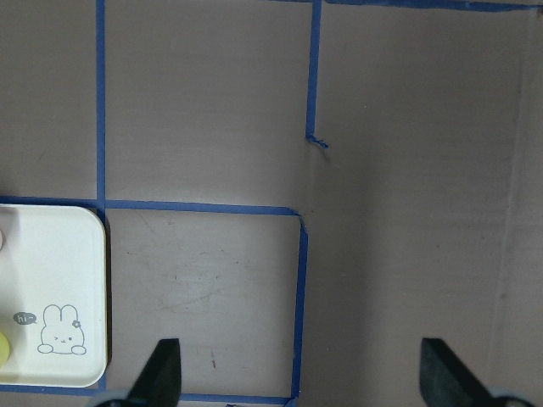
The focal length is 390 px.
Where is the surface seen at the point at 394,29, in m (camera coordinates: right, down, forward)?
(0.135, -0.196, 0.438)

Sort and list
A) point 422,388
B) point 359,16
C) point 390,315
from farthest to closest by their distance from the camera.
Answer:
point 390,315 → point 359,16 → point 422,388

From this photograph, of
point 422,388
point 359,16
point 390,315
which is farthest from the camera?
point 390,315

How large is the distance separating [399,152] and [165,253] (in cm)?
29.8

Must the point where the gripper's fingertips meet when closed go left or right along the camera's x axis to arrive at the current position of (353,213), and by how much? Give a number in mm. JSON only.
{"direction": "right", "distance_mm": 81}

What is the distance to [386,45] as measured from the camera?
1.444 ft

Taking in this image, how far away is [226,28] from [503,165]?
35.4 cm

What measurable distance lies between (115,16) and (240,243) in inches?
11.45

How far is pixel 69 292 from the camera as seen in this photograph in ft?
1.546

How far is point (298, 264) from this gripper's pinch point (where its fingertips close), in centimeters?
31.0

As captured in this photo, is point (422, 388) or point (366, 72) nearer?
point (422, 388)

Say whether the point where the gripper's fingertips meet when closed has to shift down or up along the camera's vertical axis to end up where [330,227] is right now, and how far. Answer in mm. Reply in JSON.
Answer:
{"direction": "up", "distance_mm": 31}

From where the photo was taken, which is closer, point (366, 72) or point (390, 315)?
point (366, 72)

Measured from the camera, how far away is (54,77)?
44.3 cm

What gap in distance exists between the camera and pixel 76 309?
0.474 meters

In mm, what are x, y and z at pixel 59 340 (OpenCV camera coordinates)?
(-260, 165, 478)

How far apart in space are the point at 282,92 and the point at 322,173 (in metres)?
0.103

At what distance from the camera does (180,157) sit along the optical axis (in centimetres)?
45.4

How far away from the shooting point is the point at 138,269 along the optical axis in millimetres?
470

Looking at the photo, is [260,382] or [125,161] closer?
[125,161]

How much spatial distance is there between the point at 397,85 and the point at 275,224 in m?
0.211

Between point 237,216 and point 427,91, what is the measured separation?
10.23 inches

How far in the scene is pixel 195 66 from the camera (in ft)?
1.451

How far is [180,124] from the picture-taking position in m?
0.450

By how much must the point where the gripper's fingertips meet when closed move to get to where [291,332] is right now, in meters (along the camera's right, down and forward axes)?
(0.009, 0.098, 0.319)

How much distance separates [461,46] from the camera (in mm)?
440

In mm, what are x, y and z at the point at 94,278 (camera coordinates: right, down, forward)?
(-213, 88, 469)
